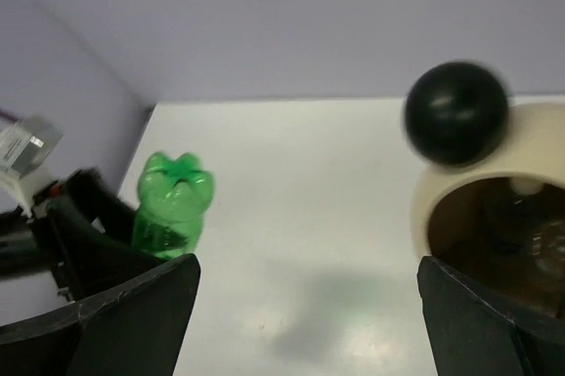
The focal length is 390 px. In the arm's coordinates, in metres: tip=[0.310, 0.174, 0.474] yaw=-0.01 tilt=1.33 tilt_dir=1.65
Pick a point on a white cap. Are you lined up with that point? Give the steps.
White cap: at (524, 186)
Spot straight below the gripper: (423, 361)
Error right in the image ≈ 0.130 m
Error up in the image ≈ 0.135 m
Image right, in the arm's axes = (cos(yaw), sin(yaw)) = (cos(-0.01), sin(-0.01)) = (1.000, -0.010)
Image up, in the arm's axes = (-sin(yaw), cos(yaw)) = (0.010, 1.000)
Move = error right * image right + error up * image up = 0.130 * (1.000, -0.010) + 0.135 * (0.010, 1.000) = (0.131, 0.134) m
Goal = tip + move = (0.310, 0.174) + (0.131, 0.134) = (0.441, 0.308) m
Length of the move = sqrt(0.131^2 + 0.134^2) = 0.187 m
Lined up (within 0.02 m)? 0.187 >= 0.02, so no
